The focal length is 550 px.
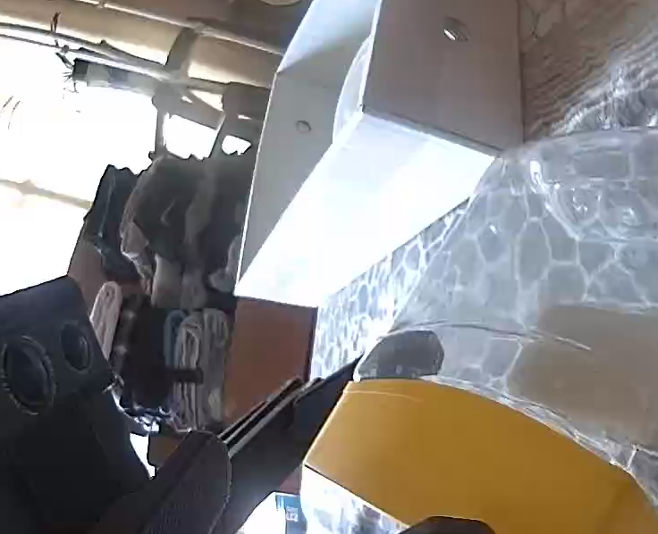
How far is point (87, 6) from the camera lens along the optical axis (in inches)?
64.99

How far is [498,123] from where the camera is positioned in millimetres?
300

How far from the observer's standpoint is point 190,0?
78.60 inches

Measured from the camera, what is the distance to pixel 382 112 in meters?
0.276

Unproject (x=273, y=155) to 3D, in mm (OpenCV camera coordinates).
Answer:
(-73, -138, 679)

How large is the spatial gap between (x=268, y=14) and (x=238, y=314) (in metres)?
1.425

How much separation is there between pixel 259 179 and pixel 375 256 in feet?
0.814

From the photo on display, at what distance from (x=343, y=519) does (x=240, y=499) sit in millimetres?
312

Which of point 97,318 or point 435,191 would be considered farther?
point 97,318

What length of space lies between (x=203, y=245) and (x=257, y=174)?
641mm

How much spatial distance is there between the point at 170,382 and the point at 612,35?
1.079m

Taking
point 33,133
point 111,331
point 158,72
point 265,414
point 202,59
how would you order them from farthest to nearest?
point 202,59
point 33,133
point 158,72
point 111,331
point 265,414

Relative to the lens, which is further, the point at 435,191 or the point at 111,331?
the point at 111,331

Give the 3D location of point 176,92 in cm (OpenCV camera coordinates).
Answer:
(-44.4, -48.0, 145.6)

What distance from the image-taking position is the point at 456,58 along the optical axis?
304 mm

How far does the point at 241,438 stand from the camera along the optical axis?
0.567 feet

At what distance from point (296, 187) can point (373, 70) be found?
402 millimetres

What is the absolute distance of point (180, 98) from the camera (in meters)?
1.462

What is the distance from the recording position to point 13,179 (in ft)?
5.622

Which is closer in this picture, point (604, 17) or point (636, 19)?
point (636, 19)

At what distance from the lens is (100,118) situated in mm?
1684

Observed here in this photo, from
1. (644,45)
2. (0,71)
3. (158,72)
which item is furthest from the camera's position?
(0,71)

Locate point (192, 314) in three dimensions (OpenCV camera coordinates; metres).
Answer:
(-0.310, 0.105, 1.214)
